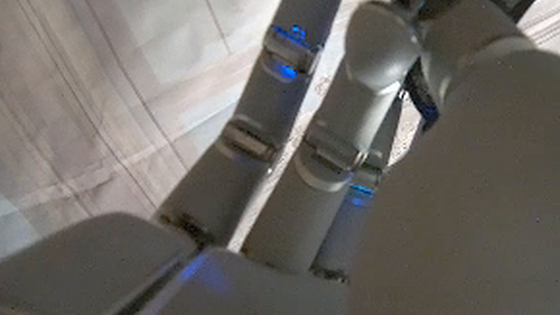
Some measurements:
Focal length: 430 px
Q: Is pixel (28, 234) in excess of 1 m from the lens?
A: no
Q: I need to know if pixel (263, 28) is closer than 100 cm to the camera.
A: yes
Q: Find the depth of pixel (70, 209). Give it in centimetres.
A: 53.8 cm
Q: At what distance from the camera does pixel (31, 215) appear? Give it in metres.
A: 0.538 m
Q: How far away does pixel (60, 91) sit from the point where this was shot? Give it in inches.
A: 19.2 in
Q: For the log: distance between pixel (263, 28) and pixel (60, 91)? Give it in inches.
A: 8.1 in
